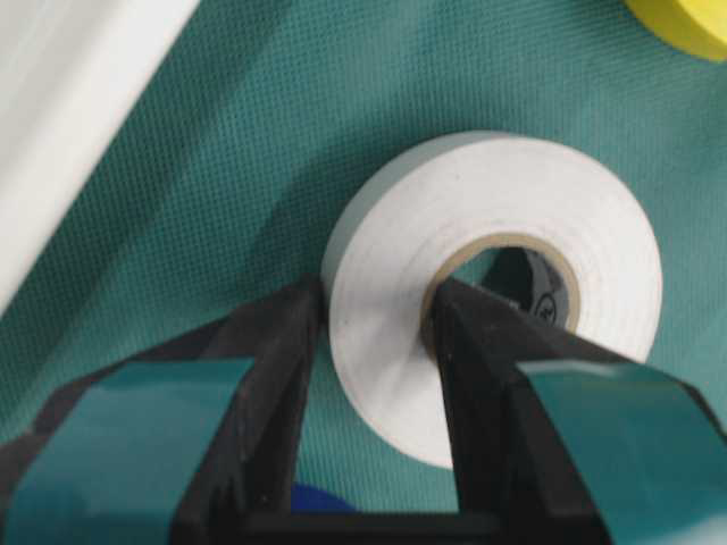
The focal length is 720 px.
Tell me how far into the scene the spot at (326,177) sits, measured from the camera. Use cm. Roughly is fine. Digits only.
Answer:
16
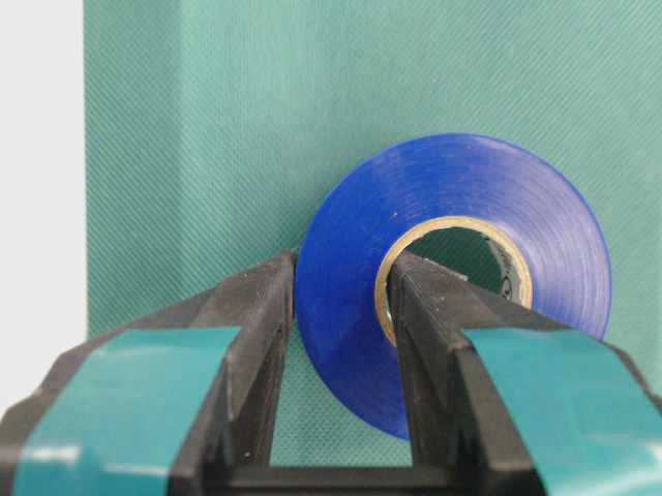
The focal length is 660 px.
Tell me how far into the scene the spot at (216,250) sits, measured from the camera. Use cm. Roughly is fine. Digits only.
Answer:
19
